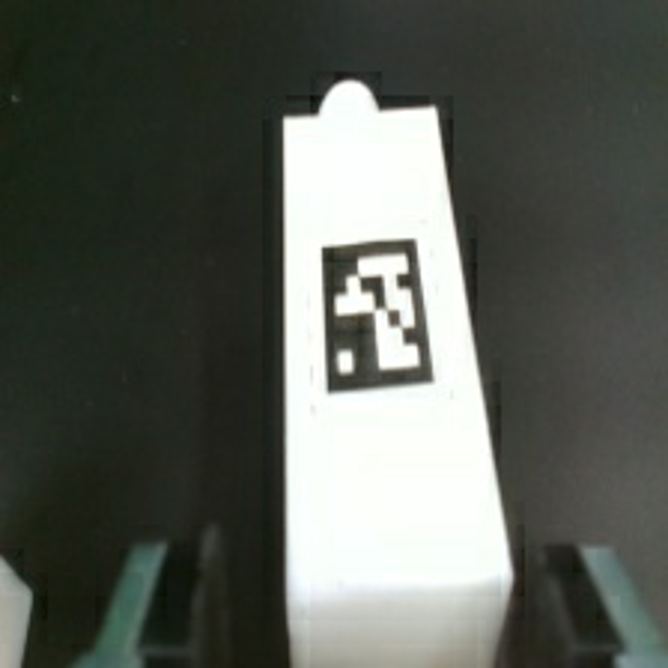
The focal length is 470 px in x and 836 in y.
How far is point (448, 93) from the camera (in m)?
0.163
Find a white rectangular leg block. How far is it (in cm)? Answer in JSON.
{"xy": [398, 547], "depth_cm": 7.3}
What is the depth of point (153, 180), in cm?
14.8
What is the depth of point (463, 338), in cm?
8.7
